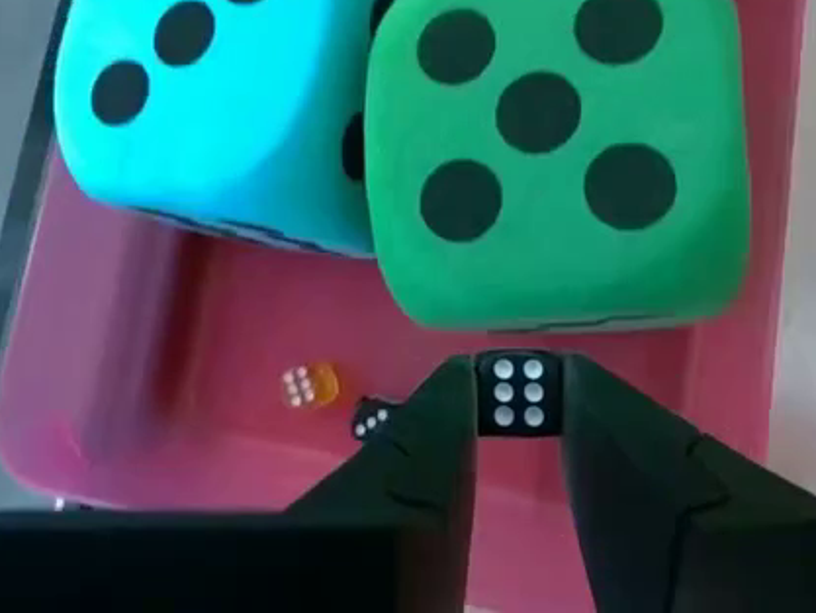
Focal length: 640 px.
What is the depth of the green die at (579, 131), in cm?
12.5
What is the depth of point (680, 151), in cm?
11.7
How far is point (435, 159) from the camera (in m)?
0.128
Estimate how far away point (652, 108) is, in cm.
11.9
